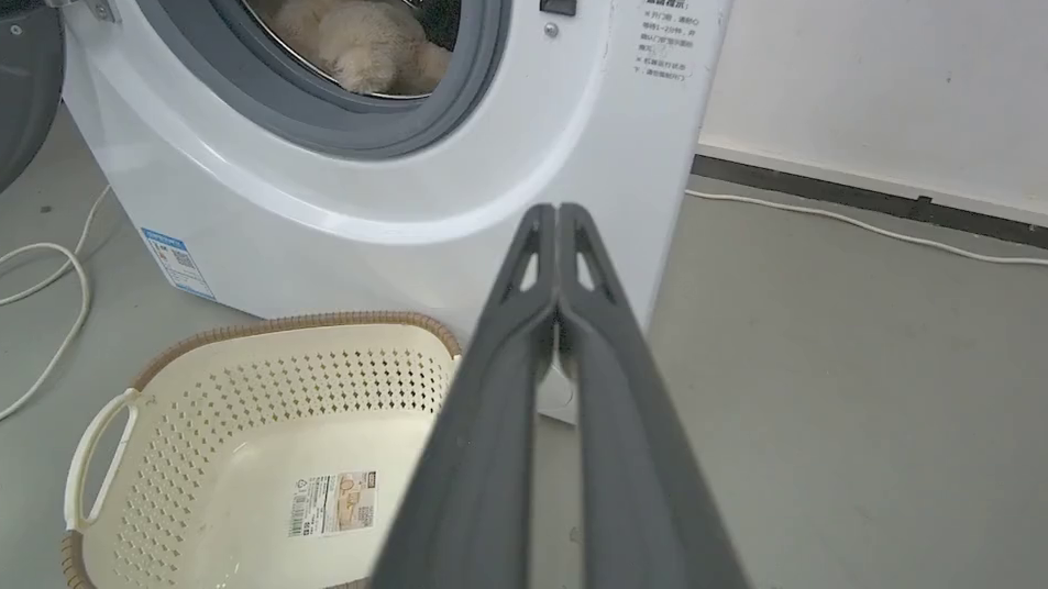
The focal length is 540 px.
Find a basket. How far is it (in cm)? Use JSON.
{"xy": [285, 406], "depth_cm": 61.7}
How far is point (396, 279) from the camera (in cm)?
55.3
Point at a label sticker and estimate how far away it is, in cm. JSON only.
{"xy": [333, 499], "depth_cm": 57.9}
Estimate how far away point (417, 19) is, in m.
0.651
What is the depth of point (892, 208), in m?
0.873
